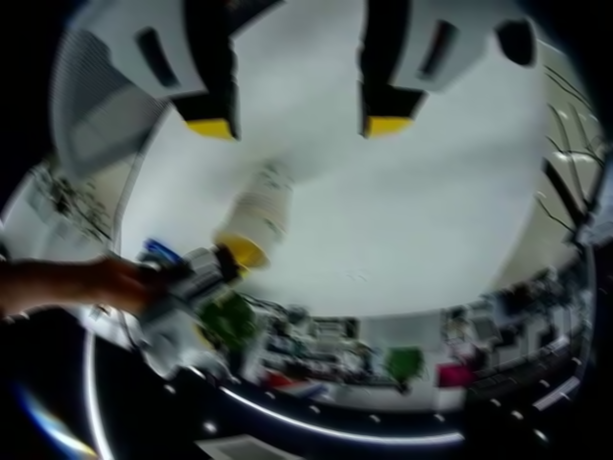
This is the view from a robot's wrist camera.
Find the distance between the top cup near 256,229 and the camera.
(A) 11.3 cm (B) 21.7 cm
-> (B)
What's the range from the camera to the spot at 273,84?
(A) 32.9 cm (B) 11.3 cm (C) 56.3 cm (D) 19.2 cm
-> (D)
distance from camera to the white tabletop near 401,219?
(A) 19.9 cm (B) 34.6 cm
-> (B)
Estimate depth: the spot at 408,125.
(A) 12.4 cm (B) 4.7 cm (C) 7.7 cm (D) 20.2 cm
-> (D)
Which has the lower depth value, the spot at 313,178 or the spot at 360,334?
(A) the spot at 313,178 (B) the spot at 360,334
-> (A)
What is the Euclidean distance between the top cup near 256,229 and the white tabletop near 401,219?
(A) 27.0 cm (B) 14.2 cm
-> (A)
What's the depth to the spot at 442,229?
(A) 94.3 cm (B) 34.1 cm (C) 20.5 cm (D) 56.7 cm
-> (B)
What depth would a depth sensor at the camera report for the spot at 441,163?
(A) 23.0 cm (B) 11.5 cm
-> (A)
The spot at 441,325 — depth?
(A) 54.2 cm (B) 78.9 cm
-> (B)
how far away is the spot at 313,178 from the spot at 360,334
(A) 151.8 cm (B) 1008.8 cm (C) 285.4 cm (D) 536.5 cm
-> (C)
